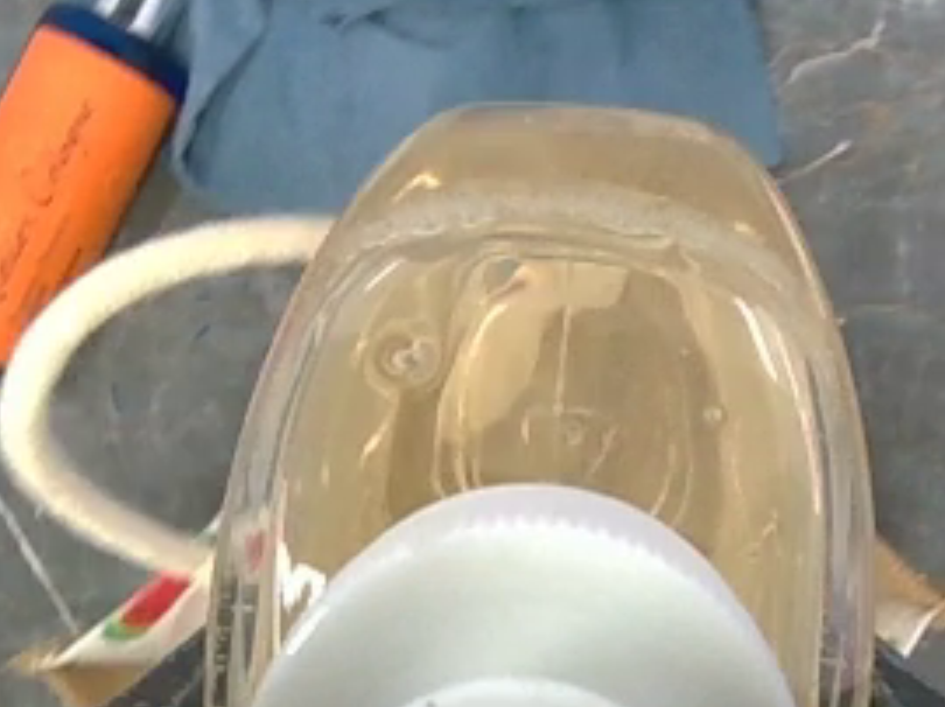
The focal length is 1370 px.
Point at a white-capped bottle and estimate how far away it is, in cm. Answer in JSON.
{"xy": [540, 603], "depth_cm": 8.9}
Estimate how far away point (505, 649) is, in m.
0.088
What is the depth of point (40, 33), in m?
0.482
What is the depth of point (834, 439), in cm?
11.8
